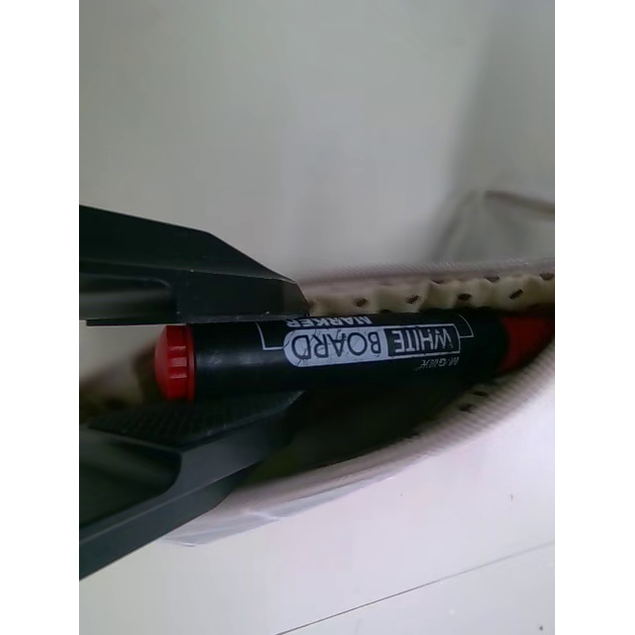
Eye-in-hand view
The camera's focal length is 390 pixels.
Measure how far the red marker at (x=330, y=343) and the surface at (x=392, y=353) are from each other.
~0.6 inches
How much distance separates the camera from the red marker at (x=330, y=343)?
The red marker at (x=330, y=343) sits about 3.4 inches away.
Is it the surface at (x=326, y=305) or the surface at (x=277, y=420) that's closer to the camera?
That would be the surface at (x=277, y=420).
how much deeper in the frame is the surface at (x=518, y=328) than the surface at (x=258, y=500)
Roughly 1.1 inches.
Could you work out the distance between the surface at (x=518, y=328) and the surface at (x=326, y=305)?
roughly 2.1 inches
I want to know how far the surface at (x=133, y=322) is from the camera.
I'd estimate 2.4 inches.
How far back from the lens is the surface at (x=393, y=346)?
It's roughly 3.6 inches from the lens.
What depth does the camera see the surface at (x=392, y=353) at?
3.6 inches.
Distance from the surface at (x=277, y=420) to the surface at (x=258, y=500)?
0.7 inches or so.
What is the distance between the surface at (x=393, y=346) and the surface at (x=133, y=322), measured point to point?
About 2.2 inches, straight-line.
